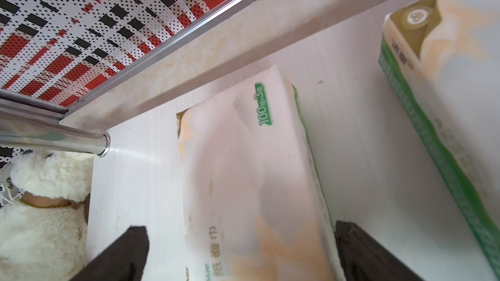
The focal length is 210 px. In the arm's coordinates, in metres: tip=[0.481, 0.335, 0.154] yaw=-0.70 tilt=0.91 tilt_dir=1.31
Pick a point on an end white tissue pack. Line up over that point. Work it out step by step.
End white tissue pack: at (261, 260)
Spot straight below the gripper: (250, 238)
Offset right in the image ≈ 0.006 m
Offset up in the image ≈ -0.008 m
Image right, in the arm's axes = (cos(yaw), sin(yaw)) = (cos(-0.70), sin(-0.70)) = (0.765, -0.644)
Image up, in the arm's axes = (-sin(yaw), cos(yaw)) = (0.644, 0.765)
Move = offset right × image right + offset up × image up = 0.006 × (0.765, -0.644) + (-0.008) × (0.644, 0.765) = (-0.001, -0.010) m
Target = tip + move = (0.481, 0.335) + (-0.001, -0.010) = (0.480, 0.325) m
Length of the move = √((-0.001)² + (-0.010)²) = 0.010 m
Already lined up (within 0.02 m)? 0.010 < 0.02, so yes
